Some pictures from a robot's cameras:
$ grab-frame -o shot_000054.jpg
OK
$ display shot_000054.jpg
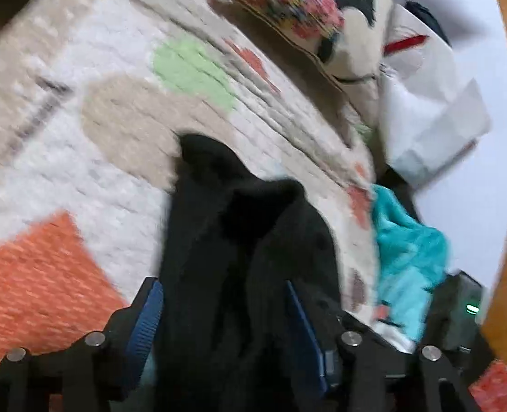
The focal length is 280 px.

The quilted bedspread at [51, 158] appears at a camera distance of 4.5 inches.
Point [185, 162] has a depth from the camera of 7.2 inches.
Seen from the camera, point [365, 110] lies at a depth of 18.2 inches.
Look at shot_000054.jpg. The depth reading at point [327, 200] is 15.6 inches.
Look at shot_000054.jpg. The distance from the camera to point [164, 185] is 6.5 inches.
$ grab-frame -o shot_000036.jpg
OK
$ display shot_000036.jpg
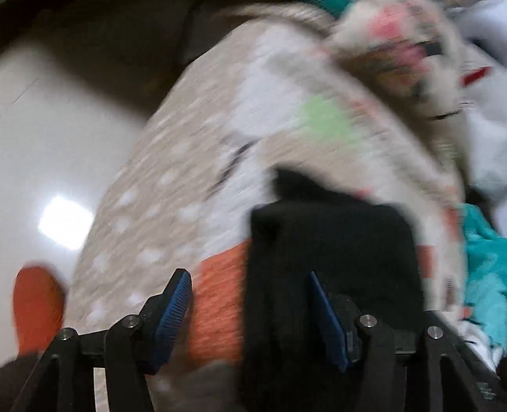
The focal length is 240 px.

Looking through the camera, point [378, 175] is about 11.0 inches away.
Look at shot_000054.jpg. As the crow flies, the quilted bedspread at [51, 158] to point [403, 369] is 6.7 inches.
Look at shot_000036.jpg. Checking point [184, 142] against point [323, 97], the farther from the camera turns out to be point [323, 97].
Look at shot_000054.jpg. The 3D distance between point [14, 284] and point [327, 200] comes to 14.8 inches.
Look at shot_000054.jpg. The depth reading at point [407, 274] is 17.6 inches.
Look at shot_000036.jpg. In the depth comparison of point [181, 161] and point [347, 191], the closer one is point [181, 161].
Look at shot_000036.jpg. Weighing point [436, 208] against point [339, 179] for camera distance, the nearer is point [339, 179].
